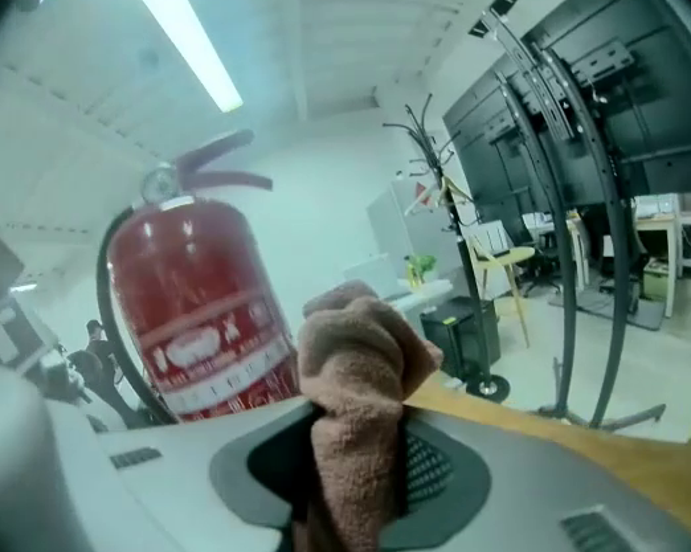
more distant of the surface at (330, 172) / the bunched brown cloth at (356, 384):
The surface at (330, 172).
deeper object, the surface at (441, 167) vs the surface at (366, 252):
The surface at (366, 252).
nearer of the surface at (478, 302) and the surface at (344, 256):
The surface at (478, 302).
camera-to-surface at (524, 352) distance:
1.11 m.
